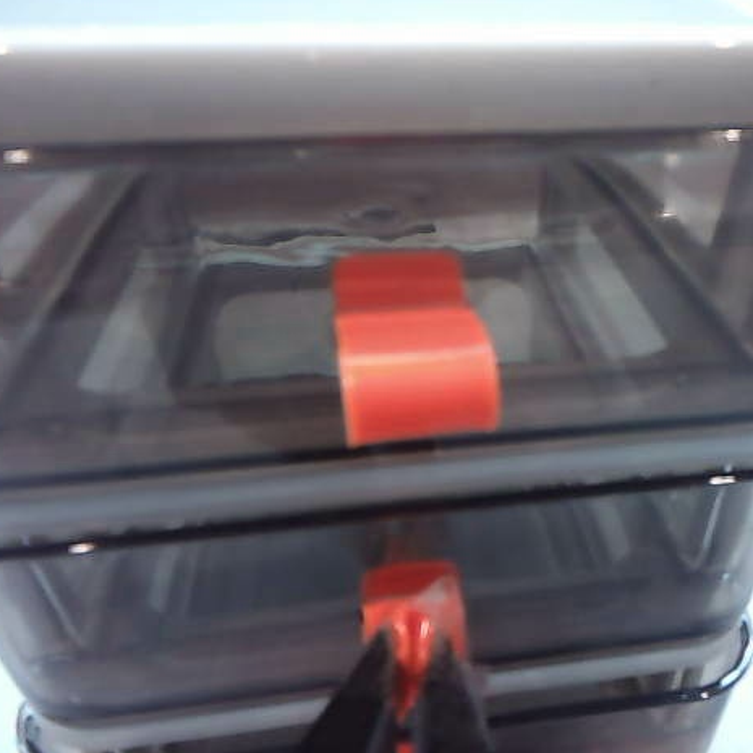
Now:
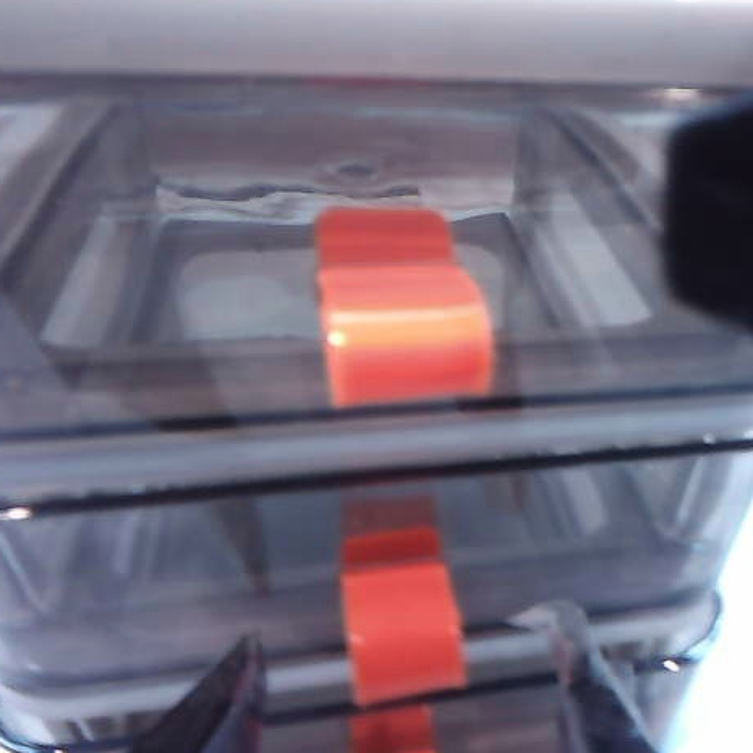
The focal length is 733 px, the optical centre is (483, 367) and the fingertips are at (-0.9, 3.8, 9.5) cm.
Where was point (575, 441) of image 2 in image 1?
[601, 471]
